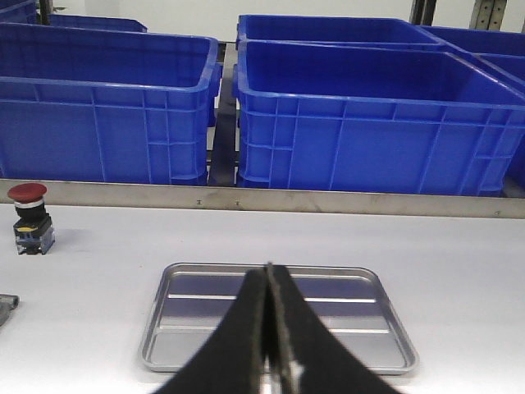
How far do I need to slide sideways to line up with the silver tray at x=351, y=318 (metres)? right 0.085
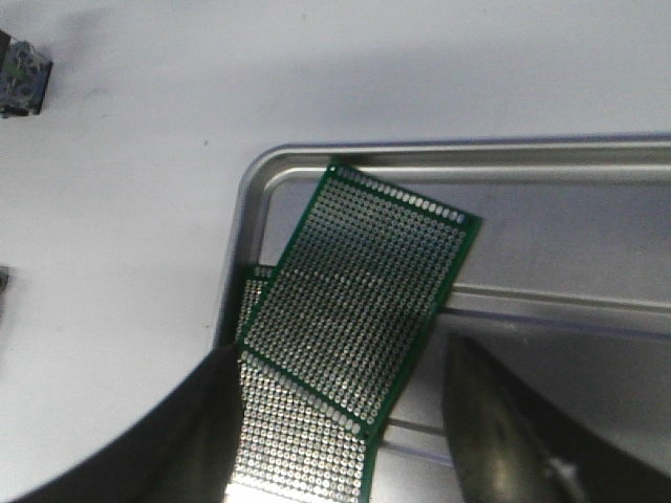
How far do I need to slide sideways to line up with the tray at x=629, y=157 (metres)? right 0.088
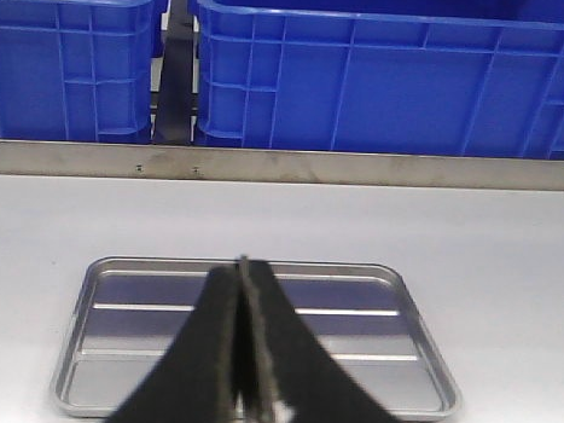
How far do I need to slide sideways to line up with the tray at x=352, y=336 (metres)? right 0.078
